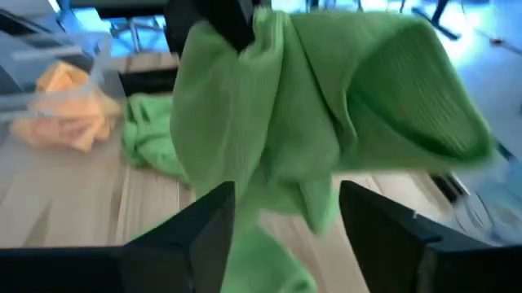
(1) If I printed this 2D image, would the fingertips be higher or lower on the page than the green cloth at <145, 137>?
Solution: lower
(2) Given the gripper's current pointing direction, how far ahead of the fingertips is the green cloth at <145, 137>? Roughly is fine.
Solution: 320 mm
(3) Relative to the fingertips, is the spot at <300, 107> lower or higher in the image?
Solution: higher
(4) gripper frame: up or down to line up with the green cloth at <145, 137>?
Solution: down
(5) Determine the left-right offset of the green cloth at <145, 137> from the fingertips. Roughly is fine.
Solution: 211 mm to the left
